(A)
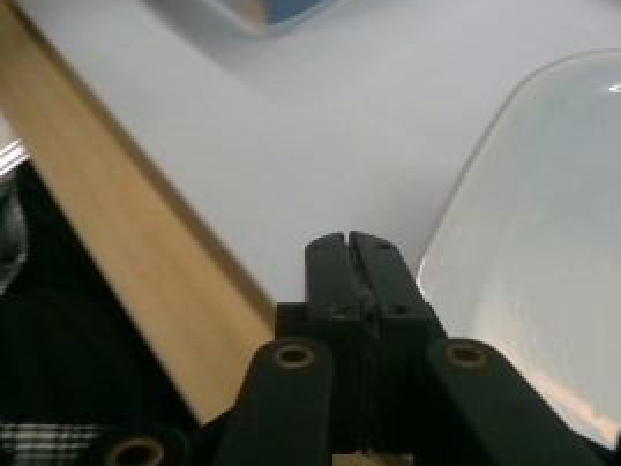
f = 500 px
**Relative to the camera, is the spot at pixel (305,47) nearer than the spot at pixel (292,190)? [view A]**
nope

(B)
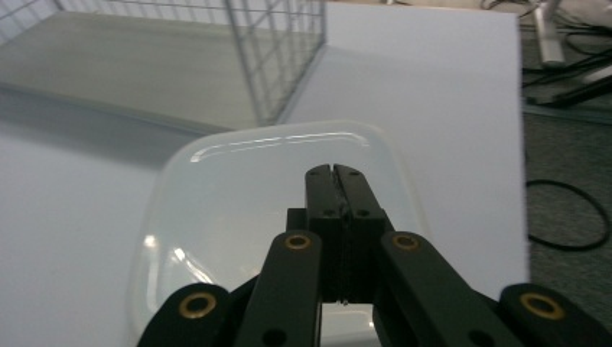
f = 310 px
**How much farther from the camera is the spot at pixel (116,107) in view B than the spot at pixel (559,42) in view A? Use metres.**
0.066 m

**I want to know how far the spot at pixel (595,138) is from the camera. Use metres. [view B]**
1.045 m

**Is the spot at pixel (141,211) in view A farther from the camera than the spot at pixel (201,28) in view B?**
nope

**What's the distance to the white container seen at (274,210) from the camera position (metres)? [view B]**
0.220 m

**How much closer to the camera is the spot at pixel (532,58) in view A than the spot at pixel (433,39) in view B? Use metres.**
0.103 m

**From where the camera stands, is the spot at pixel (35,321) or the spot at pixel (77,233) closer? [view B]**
the spot at pixel (35,321)

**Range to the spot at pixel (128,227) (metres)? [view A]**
0.234 m

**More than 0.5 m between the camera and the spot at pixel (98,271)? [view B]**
nope

